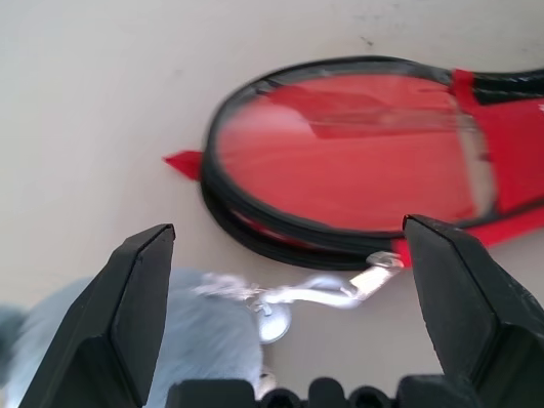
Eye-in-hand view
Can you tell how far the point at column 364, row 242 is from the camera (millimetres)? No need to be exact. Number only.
192
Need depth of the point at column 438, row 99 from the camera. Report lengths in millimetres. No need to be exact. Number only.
270
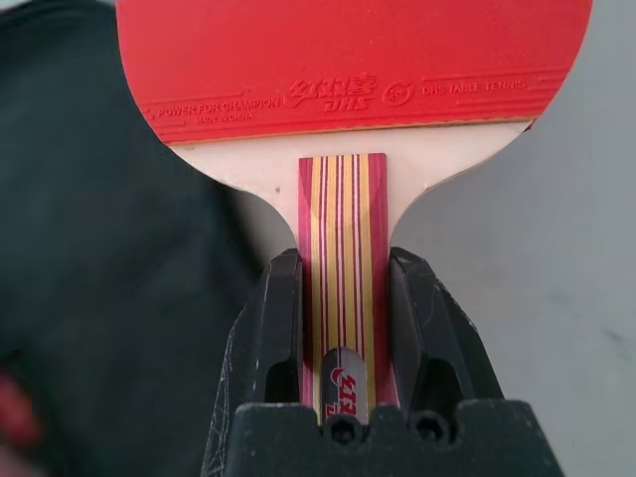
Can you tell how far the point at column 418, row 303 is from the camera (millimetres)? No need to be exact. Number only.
90
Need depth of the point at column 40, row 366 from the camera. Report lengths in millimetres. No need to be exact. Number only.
182
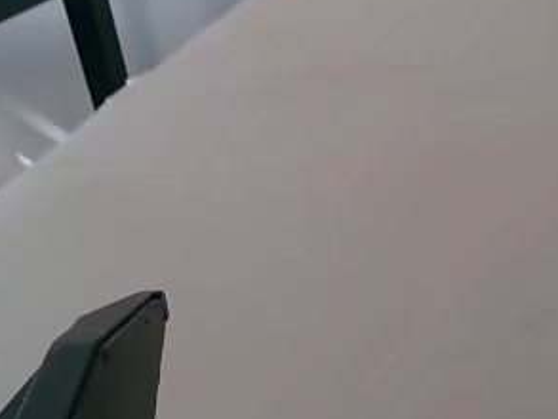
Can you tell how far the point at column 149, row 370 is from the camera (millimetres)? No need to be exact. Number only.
114
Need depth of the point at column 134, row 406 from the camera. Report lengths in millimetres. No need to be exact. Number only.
107
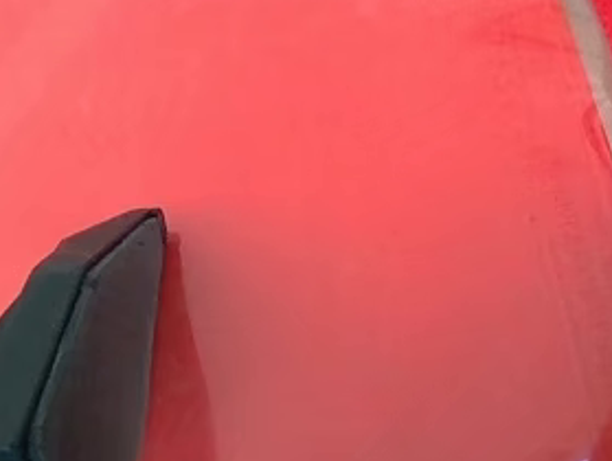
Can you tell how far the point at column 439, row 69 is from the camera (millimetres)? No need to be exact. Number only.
134
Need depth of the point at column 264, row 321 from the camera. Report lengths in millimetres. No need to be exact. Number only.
120
